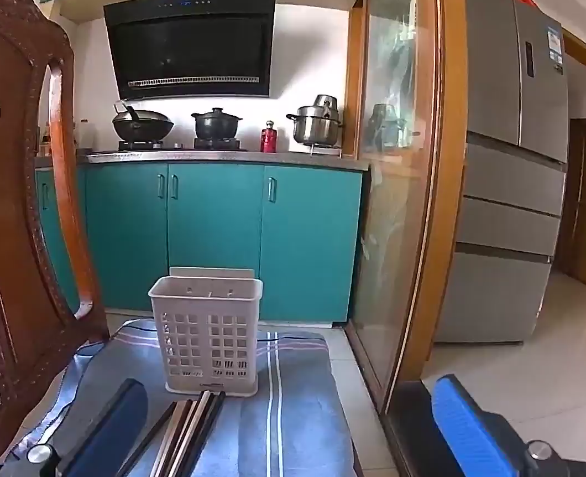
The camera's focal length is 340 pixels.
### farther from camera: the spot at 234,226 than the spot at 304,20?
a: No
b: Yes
a: No

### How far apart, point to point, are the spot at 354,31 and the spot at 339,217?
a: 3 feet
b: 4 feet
b: 4 feet

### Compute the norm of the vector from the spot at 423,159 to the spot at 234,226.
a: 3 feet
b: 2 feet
a: 3 feet

